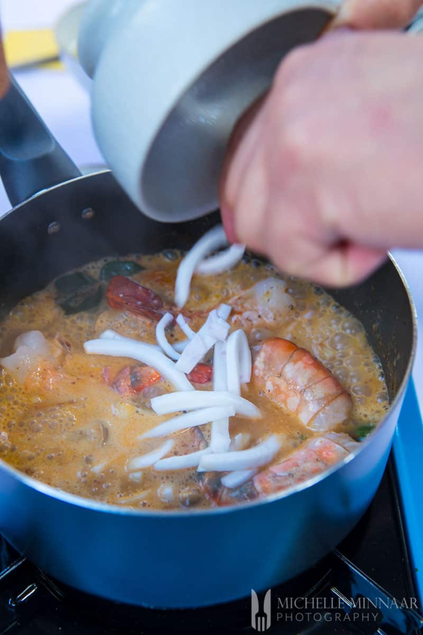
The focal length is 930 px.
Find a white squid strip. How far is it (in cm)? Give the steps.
Location: (202, 402)
Opposite edges: (150, 400), (255, 406)
Span in pixels = sqrt((255 - 150)^2 + (406 - 400)^2) = 105 px
Real span: about 4.9 cm
Depth = focal length * real span / span in pixels = 930 * 4.9 / 105 = 43.4 cm
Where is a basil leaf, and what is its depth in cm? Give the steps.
Location: (82, 299)
Opposite edges: (62, 308), (102, 291)
Span in pixels = sqrt((102 - 62)^2 + (308 - 291)^2) = 43 px
Real span: about 2.4 cm
Depth = focal length * real span / span in pixels = 930 * 2.4 / 43 = 51.9 cm
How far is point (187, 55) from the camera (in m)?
0.29
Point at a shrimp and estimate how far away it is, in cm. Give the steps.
Location: (284, 470)
Opposite edges: (208, 498), (356, 442)
Span in pixels = sqrt((356 - 208)^2 + (498 - 442)^2) = 158 px
Real span: about 6.8 cm
Depth = focal length * real span / span in pixels = 930 * 6.8 / 158 = 40.0 cm
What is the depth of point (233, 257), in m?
0.53
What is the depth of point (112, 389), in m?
0.47
